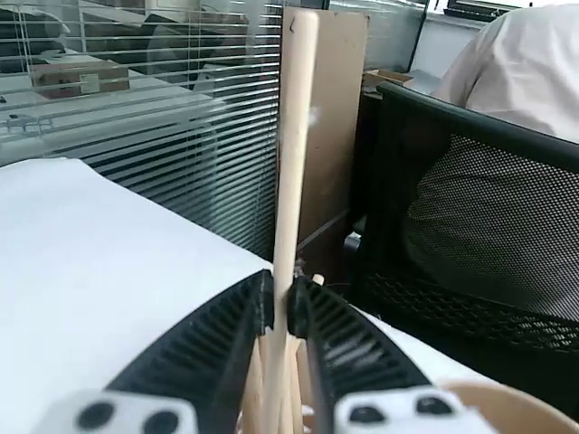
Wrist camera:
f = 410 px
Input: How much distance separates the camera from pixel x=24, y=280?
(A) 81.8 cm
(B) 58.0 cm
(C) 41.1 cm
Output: C
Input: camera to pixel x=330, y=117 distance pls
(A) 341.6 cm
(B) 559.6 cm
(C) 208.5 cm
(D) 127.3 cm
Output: D
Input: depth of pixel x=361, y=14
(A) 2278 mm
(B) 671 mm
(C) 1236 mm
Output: C
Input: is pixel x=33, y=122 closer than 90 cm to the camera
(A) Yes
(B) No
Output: A
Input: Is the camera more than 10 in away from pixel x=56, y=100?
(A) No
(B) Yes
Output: B
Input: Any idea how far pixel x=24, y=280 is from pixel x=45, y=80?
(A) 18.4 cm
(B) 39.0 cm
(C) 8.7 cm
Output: B
